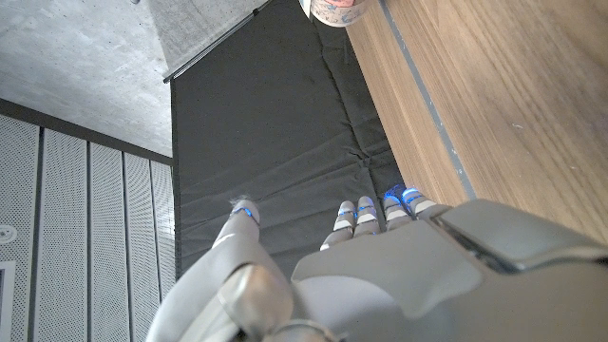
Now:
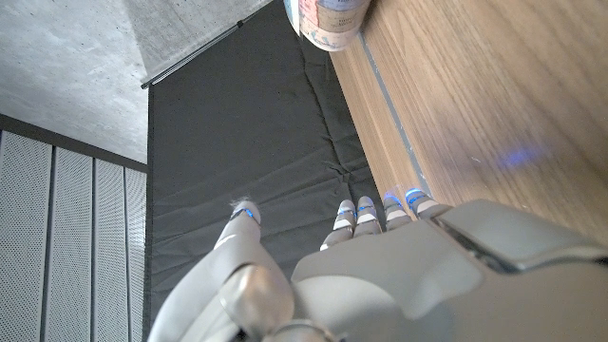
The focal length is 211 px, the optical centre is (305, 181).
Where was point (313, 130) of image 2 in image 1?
[331, 116]
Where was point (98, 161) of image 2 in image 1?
[126, 154]
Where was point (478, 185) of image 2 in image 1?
[519, 153]
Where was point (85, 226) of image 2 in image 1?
[119, 215]
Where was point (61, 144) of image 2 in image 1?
[94, 140]
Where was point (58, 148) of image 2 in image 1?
[92, 143]
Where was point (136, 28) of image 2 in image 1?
[157, 23]
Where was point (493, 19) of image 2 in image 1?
out of view
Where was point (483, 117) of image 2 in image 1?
[528, 79]
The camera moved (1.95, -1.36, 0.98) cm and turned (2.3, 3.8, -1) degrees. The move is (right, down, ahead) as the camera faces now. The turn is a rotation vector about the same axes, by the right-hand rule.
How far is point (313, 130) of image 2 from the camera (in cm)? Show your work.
Same point in image 1: (331, 116)
Lens distortion: small
Without the rotation = (331, 116) rotated by (-2.3, -3.8, 1) degrees = (318, 126)
Shift in x = 318 - 313 = 5 px, too small to triangulate
Depth ≈ 71.0 cm
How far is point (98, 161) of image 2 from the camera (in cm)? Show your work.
Same point in image 1: (126, 154)
Lens distortion: small
Without the rotation = (126, 154) rotated by (-2.3, -3.8, 1) degrees = (102, 158)
Shift in x = 102 - 98 = 4 px, too small to triangulate
Depth ≈ 140.7 cm
